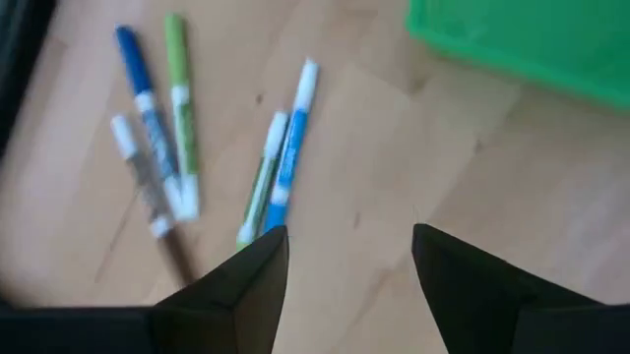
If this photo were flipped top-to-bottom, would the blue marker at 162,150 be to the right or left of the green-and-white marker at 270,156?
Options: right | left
left
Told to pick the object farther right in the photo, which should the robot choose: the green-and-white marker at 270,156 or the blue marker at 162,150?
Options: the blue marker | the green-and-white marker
the green-and-white marker
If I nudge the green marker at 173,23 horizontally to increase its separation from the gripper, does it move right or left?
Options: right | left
left
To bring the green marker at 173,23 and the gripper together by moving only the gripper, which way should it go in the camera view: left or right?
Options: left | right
left
